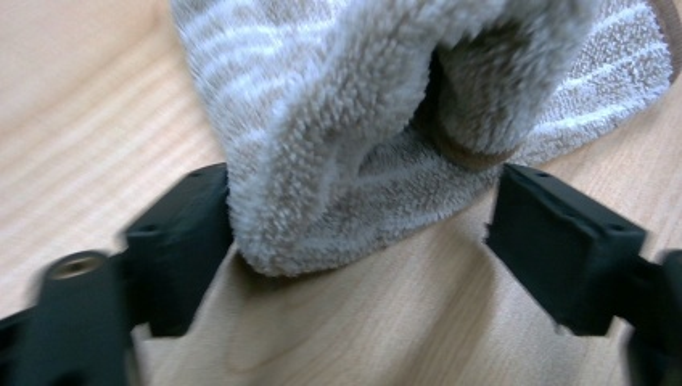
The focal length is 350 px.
When the spot at [137, 299] and the spot at [287, 311] are compared by distance to the camera, the closer is the spot at [137, 299].
The photo places the spot at [472, 303] at a depth of 0.097 m.
The straight-line distance between the spot at [547, 344] and the spot at [472, 303] is 0.022 m.
